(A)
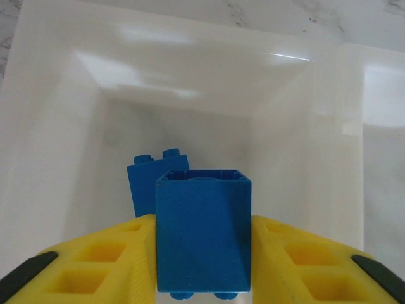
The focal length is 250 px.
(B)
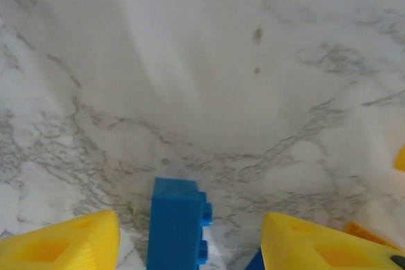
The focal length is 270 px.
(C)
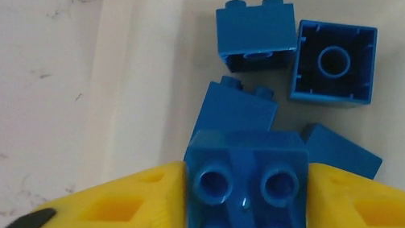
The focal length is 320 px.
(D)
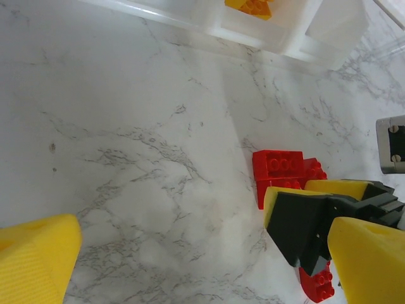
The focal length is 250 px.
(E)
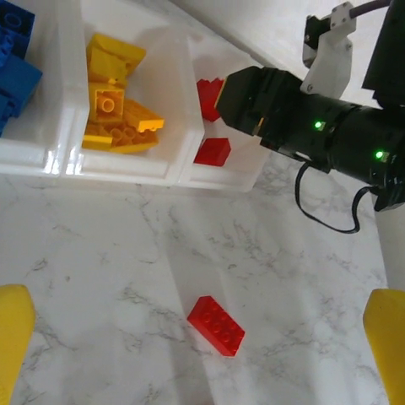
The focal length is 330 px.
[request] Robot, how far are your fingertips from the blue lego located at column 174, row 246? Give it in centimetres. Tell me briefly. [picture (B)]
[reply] Approximately 1.2cm.
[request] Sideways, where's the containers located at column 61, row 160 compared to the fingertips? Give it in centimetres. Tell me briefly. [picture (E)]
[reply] Around 11.9cm to the left.
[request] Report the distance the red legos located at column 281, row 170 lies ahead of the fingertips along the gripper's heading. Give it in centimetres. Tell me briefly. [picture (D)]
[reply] That'd be 16.4cm.
